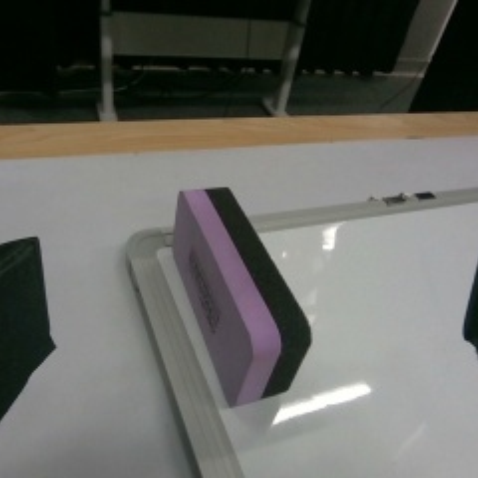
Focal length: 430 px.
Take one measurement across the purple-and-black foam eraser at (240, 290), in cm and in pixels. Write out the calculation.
Real size ~ 10.9 cm
Edges: (204, 190), (278, 392)
Apparent size = sqrt((278 - 204)**2 + (392 - 190)**2) = 215 px
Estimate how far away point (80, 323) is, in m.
0.233
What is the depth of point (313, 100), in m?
2.092
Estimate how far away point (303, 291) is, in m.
0.259
